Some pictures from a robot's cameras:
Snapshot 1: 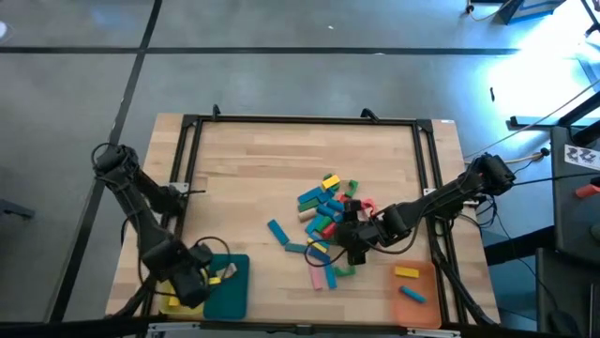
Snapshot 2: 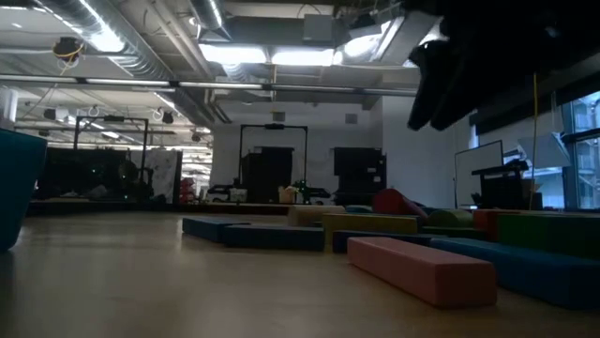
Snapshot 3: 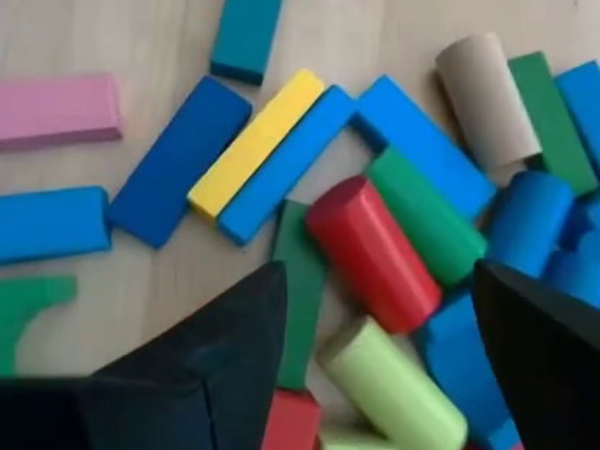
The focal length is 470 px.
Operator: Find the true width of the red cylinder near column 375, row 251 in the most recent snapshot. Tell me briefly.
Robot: Roughly 0.029 meters.
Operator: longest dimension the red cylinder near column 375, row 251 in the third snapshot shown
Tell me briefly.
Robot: around 0.064 meters
